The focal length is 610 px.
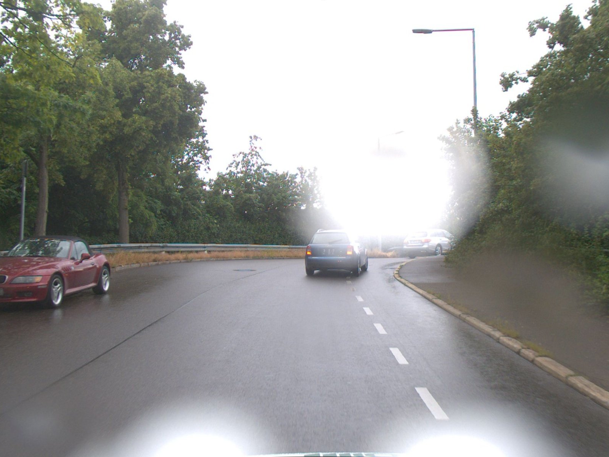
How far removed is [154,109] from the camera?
2251 cm

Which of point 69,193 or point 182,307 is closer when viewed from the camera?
point 182,307

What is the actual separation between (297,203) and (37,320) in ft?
100

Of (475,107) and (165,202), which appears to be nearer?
(475,107)

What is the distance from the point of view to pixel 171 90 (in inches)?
879

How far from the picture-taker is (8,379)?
6332 mm

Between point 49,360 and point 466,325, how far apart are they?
590 centimetres

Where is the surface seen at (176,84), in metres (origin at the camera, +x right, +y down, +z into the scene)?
(-4.78, -5.10, 23.00)

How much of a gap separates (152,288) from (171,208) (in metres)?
17.7

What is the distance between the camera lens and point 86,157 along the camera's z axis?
2297cm

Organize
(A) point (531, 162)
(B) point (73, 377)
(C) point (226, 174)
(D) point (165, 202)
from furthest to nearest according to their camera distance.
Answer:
(C) point (226, 174)
(D) point (165, 202)
(A) point (531, 162)
(B) point (73, 377)

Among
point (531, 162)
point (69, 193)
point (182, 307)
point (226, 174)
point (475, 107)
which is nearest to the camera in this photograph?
point (182, 307)

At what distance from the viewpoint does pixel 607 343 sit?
757 centimetres

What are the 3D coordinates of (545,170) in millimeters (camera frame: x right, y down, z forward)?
(5376, -1235, 13552)

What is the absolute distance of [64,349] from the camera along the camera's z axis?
25.6 feet

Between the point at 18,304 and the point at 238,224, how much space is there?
2578 cm

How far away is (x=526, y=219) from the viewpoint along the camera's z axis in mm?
15310

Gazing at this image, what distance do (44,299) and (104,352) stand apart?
179 inches

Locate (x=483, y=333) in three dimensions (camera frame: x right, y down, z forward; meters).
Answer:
(2.58, 1.43, 8.79)

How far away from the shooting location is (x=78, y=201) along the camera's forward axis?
26395mm

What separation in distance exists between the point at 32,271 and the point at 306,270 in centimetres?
954

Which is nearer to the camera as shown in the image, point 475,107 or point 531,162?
point 531,162

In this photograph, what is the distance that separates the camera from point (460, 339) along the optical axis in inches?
329
